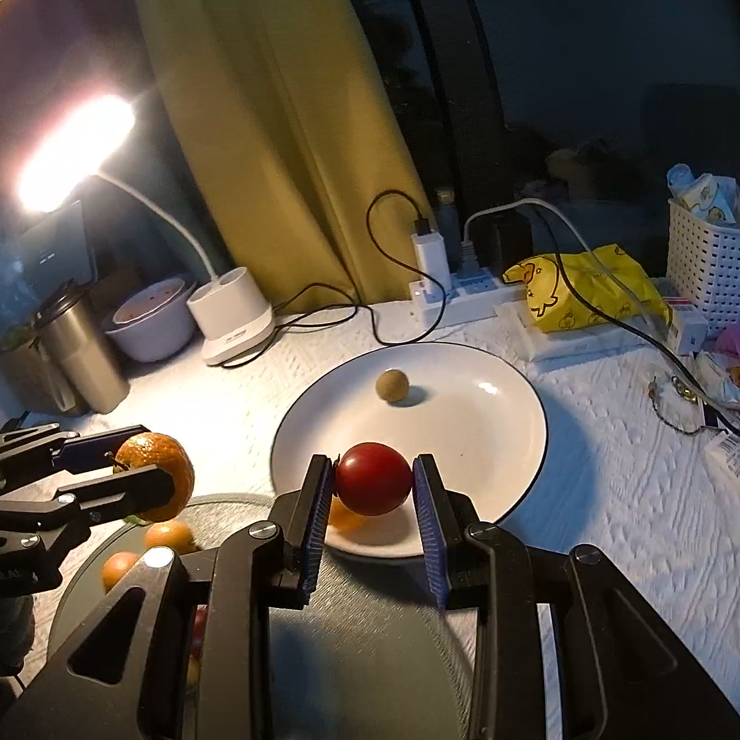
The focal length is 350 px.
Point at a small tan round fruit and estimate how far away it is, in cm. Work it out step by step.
Position in the image: (391, 386)
Edges: (380, 398), (405, 374)
Size in the image = sqrt((405 - 380)^2 + (398 - 374)^2) = 35 px
Physical size: about 2.6 cm
Distance = focal length * physical size / size in the image = 350 * 2.6 / 35 = 26.0 cm
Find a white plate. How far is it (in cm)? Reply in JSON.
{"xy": [490, 433], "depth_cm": 22.0}
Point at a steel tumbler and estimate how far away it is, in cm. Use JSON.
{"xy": [82, 350], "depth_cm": 31.4}
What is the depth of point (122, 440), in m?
0.148
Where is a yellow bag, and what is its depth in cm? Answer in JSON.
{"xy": [586, 290], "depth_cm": 23.3}
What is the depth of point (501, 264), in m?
0.323
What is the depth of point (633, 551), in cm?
13.1
